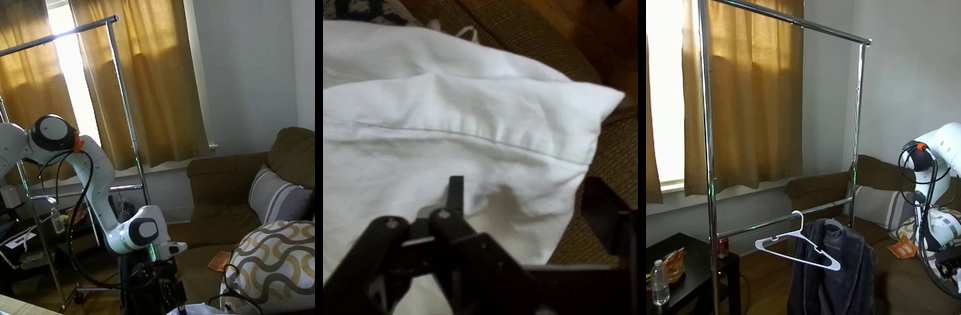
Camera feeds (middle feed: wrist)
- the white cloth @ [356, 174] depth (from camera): 6.2 in
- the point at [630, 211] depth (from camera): 5.1 in
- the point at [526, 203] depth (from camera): 5.9 in
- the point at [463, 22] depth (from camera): 11.9 in
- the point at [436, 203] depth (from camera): 6.7 in
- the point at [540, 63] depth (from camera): 6.2 in
